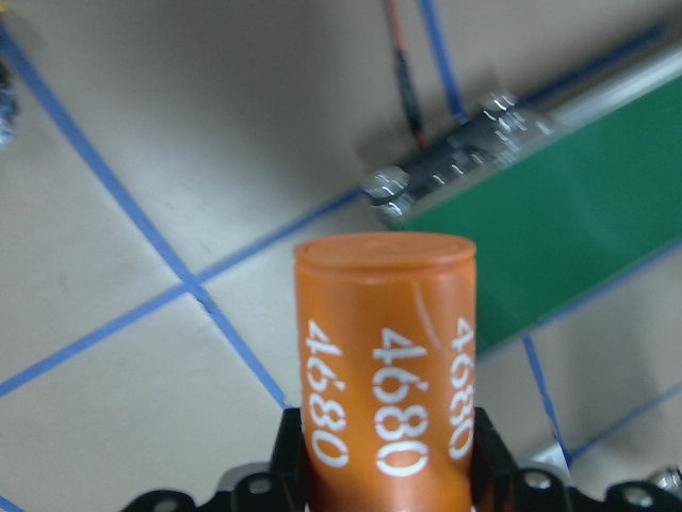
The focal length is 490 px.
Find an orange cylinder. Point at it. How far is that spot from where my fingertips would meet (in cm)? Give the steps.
Where the fingertips would meet: pixel (382, 434), depth ≈ 16.0 cm
Orange cylinder: pixel (387, 351), depth ≈ 11.0 cm
Ahead = object depth − fingertip depth = 11.0 − 16.0 = -5.0 cm
Right of the fingertips ≈ -0.3 cm
Down from the fingertips ≈ -3.7 cm
Distance = √(ahead² + right² + down²) = √((-5.0)² + (-0.3)² + (-3.7)²) = 6.2 cm
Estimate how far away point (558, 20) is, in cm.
37.2
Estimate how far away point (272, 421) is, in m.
0.471
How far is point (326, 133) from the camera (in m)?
0.359
